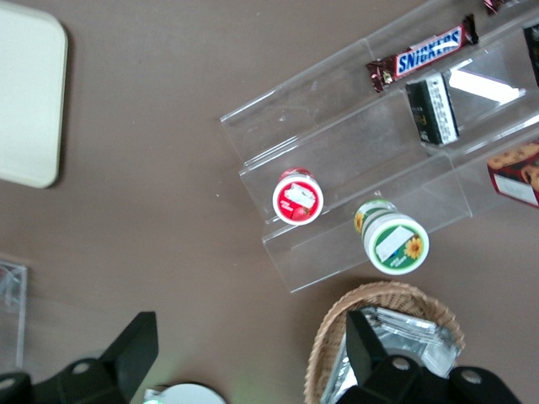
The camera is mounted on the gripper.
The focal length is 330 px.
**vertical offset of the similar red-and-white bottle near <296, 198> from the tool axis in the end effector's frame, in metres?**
Up 0.033 m.

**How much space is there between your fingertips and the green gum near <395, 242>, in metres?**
0.181 m.

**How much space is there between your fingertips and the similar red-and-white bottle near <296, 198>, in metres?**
0.205 m.

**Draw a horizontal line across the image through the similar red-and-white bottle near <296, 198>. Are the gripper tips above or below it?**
Below.

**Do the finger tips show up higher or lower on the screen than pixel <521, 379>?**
Higher.

